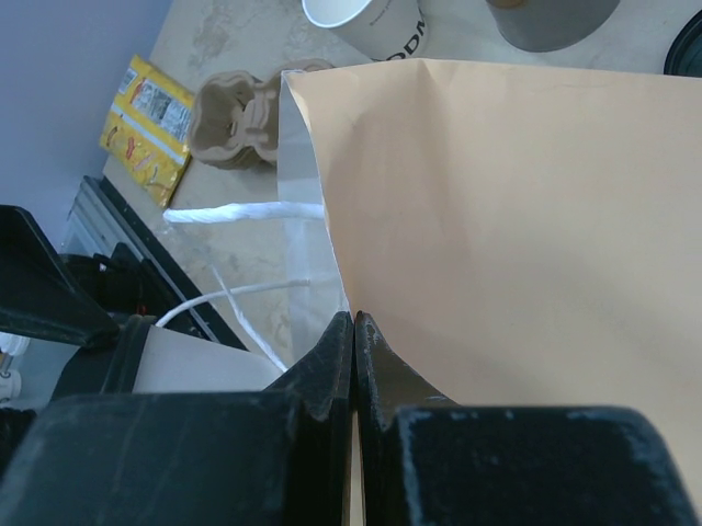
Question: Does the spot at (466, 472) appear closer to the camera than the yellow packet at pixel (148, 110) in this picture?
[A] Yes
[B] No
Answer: A

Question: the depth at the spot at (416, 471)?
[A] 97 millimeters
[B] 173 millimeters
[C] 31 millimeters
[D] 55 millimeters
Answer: C

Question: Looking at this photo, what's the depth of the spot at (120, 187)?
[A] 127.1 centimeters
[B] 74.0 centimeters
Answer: B

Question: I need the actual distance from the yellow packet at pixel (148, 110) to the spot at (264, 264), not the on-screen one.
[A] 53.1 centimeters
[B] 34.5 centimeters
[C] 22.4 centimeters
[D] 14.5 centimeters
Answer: B

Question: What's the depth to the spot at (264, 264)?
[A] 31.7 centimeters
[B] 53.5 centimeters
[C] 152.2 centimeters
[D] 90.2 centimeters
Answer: B

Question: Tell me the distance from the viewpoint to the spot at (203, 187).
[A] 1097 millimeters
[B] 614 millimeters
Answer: B

